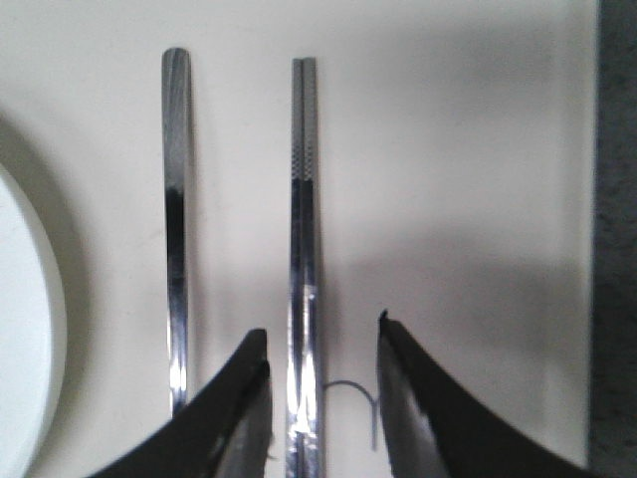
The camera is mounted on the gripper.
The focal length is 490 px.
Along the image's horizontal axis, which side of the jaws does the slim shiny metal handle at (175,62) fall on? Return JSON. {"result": "left"}
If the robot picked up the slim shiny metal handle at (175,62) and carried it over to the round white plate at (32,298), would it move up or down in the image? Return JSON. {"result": "down"}
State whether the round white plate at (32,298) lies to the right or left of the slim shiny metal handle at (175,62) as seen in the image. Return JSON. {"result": "left"}
